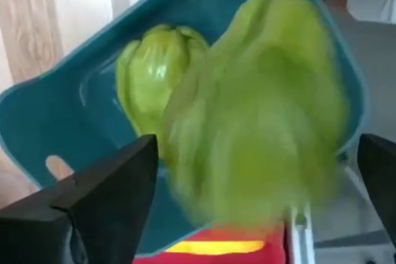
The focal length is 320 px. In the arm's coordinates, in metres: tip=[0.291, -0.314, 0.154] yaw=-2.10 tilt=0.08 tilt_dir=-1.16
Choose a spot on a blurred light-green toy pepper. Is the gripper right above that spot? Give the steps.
Blurred light-green toy pepper: at (255, 112)
Going straight down, the gripper lands at: (258, 150)
Offset right in the image ≈ -0.001 m
Offset up in the image ≈ 0.014 m
Image right, in the arm's axes = (cos(yaw), sin(yaw)) = (cos(-2.10), sin(-2.10)) = (-0.505, -0.863)
Image up, in the arm's axes = (-sin(yaw), cos(yaw)) = (0.863, -0.505)
Move = offset right * image right + offset up * image up = -0.001 * (-0.505, -0.863) + 0.014 * (0.863, -0.505) = (0.013, -0.006) m
New position = tip + move = (0.291, -0.314) + (0.013, -0.006) = (0.304, -0.320) m
Length of the move = sqrt(0.013^2 + (-0.006)^2) = 0.014 m
Lined up (within 0.02 m)? 0.014 < 0.02, so yes
